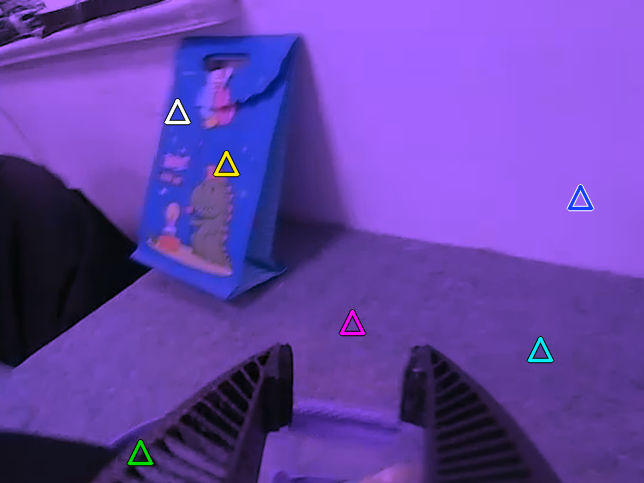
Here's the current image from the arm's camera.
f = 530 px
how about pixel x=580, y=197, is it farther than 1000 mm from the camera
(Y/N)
N.
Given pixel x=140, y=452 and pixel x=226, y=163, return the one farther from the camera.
pixel x=226, y=163
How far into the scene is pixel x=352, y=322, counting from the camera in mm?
479
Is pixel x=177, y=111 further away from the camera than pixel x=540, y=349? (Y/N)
Y.
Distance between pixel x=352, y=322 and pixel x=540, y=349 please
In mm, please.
160
